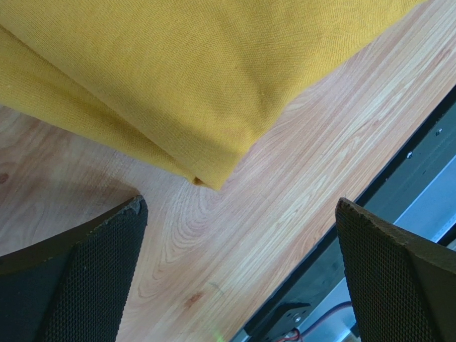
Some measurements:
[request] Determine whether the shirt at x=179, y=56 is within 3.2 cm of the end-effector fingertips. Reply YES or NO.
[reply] NO
